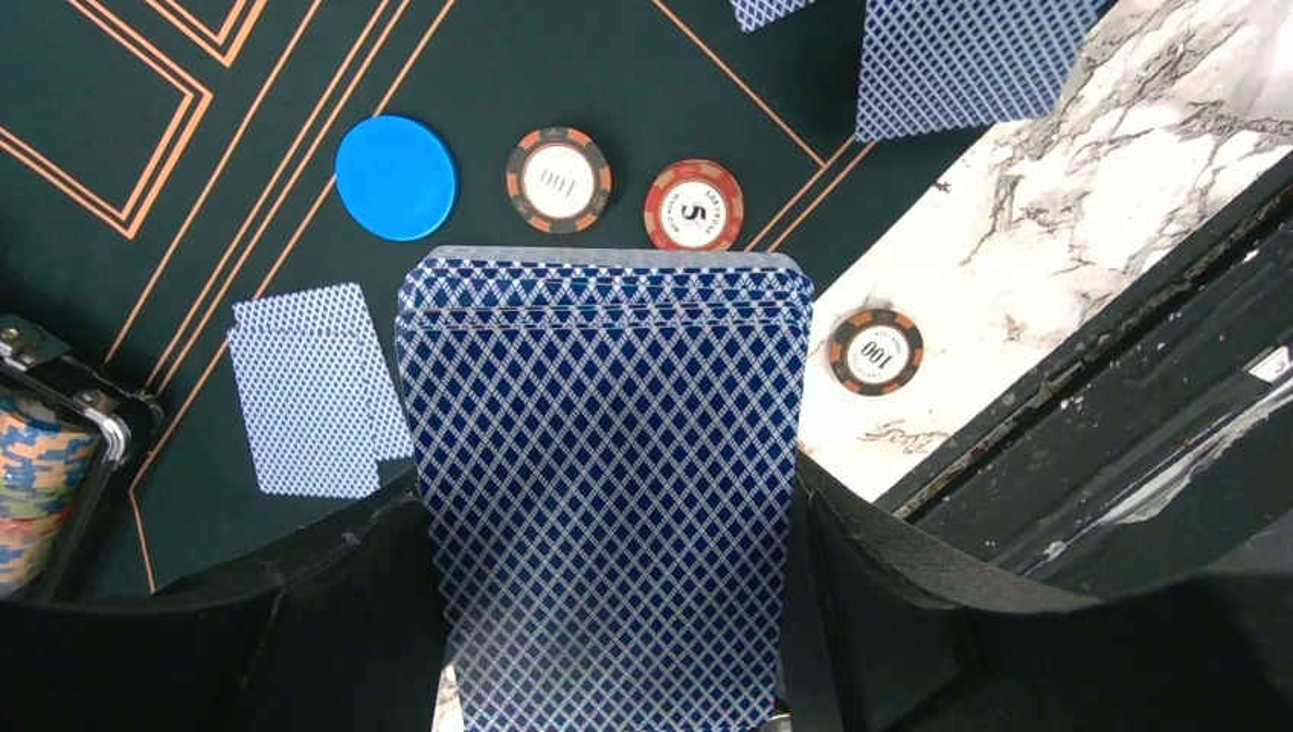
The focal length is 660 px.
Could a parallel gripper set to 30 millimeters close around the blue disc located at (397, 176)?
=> nope
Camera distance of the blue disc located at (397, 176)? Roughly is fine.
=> Around 0.27 meters.
